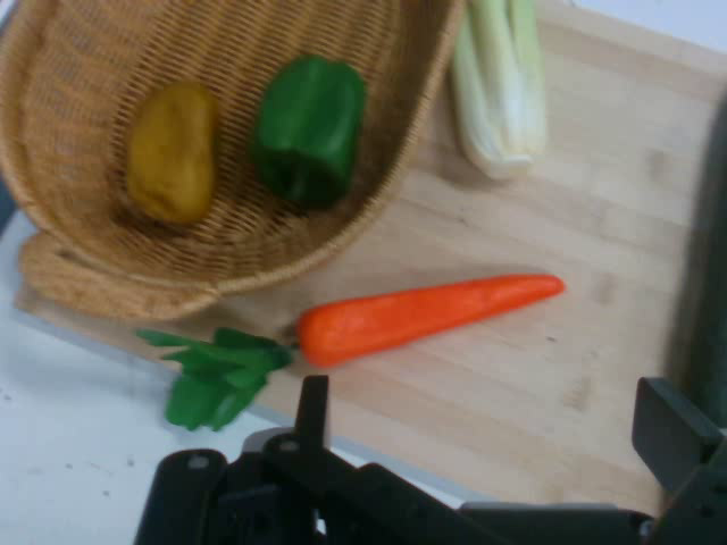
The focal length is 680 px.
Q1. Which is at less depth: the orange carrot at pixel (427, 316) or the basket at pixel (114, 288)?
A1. basket

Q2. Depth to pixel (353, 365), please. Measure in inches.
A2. 17.5

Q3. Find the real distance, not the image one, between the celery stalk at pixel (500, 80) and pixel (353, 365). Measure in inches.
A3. 8.2

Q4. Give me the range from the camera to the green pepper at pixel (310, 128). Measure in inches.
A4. 16.2

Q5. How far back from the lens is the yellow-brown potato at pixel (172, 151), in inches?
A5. 16.8

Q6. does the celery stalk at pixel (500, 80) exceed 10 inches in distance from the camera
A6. Yes.

